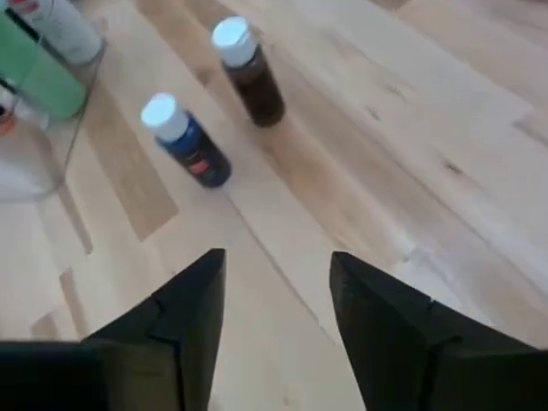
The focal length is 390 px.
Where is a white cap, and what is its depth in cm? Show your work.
Pixel: (234, 40)
Endpoints: (224, 21), (244, 64)
Size in the image = sqrt((244 - 224)**2 + (64 - 21)**2) = 47 px
True size ~ 3.4 cm
Distance from the camera = focal length * true size / size in the image = 390 * 3.4 / 47 = 28.2 cm
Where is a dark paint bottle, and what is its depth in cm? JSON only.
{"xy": [174, 125], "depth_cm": 26.4}
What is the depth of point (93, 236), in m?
0.368
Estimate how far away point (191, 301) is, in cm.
7.4
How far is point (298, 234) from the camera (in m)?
0.301
